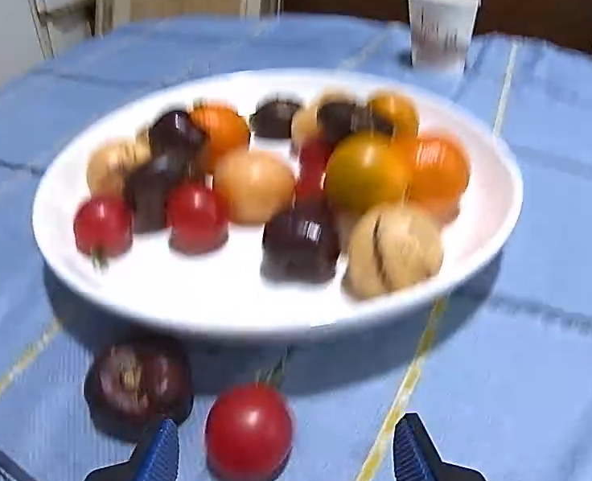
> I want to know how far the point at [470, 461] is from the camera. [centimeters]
It's about 15.7 centimeters away.
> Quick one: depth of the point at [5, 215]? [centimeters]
Its depth is about 29.6 centimeters.
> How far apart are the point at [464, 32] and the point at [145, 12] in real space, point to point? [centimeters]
Estimated: 124.8 centimeters.
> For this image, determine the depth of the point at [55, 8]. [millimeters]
1348 millimeters, roughly.
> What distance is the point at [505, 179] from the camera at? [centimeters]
Roughly 23.7 centimeters.
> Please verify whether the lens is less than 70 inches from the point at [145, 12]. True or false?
true
